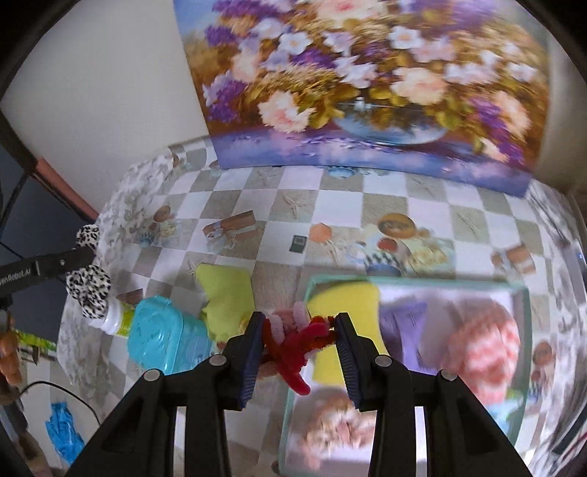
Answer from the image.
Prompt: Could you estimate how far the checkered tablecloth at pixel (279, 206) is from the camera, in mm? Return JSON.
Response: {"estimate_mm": 334}

